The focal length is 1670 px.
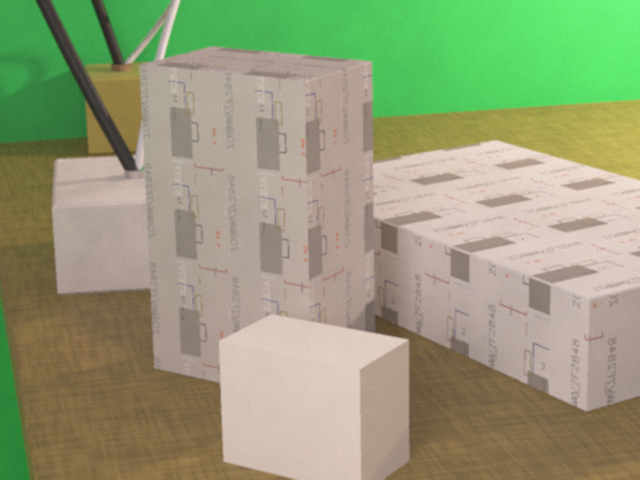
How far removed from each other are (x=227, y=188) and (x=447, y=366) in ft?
0.50

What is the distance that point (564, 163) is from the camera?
1.04 meters

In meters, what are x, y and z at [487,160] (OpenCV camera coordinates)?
(0.105, -0.050, 1.049)

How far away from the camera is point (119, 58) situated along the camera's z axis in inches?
53.12

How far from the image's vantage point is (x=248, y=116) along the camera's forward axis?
79.1 centimetres

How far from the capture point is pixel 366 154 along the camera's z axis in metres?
0.82

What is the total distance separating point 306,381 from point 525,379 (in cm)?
16.2

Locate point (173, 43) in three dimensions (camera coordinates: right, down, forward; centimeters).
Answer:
(-12.3, -16.5, 139.9)

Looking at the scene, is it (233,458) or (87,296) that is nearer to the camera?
(233,458)

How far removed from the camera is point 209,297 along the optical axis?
832 millimetres

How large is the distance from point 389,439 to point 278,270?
0.383 feet

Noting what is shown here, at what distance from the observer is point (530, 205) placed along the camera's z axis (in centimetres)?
94.3

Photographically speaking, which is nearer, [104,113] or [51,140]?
[104,113]

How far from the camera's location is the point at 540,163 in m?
1.04

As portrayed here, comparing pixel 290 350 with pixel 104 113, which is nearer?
pixel 290 350

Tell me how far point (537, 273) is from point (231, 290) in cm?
15.1

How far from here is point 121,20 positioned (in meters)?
1.38
